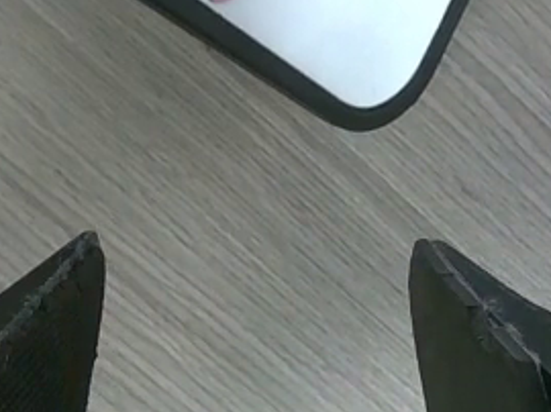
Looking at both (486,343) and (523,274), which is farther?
(523,274)

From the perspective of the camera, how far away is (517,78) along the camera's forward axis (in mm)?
237

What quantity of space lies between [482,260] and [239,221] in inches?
2.93

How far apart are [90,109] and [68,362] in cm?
11.5

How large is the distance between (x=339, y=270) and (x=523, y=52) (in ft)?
0.279

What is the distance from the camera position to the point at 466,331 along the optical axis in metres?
0.111

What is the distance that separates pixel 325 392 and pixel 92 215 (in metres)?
0.086

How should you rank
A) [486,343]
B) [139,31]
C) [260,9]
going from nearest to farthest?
[486,343]
[260,9]
[139,31]

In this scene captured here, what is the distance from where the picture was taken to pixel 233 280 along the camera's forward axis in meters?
0.235

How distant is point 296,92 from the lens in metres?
0.171

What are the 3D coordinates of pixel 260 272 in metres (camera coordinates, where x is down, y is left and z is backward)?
(0.019, 0.004, -0.236)

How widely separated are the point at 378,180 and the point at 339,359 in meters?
0.055

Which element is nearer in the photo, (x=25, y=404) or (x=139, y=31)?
(x=25, y=404)

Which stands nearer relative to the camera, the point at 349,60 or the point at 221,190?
the point at 349,60

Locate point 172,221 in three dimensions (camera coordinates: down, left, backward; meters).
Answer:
(0.004, 0.029, -0.231)

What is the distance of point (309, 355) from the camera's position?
0.240 metres

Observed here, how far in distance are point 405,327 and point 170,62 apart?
0.343 ft

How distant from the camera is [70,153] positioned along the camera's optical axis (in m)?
0.226

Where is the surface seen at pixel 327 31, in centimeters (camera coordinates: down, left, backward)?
(-3.7, -1.1, -16.9)

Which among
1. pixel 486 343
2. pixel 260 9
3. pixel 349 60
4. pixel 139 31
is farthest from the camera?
pixel 139 31

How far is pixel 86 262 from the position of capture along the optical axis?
0.140m

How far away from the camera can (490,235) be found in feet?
0.794

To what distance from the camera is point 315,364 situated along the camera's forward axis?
0.789 ft
